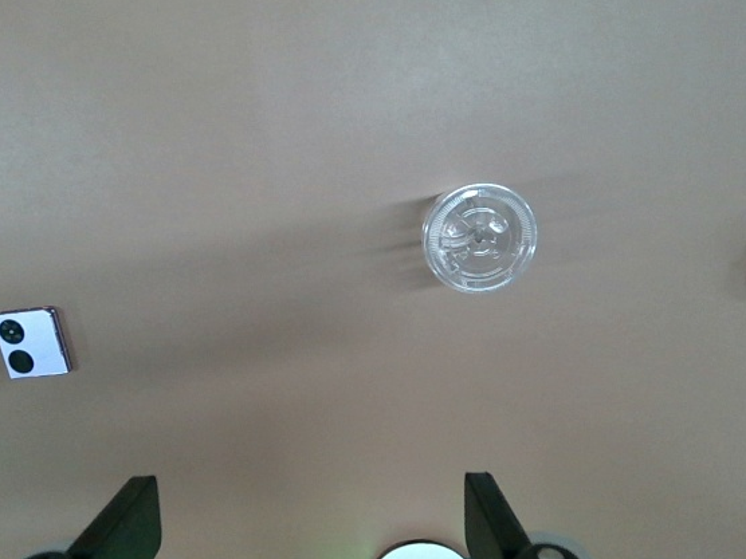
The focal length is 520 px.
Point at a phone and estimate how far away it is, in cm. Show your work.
Pixel: (31, 342)
Endpoints: (23, 309), (40, 375)
Size in the image = sqrt((40 - 23)^2 + (375 - 309)^2) = 68 px
True size: about 8.6 cm
Depth = focal length * true size / size in the image = 520 * 8.6 / 68 = 65.8 cm
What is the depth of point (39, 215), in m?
0.602
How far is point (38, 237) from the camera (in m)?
0.610
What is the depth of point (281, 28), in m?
0.538
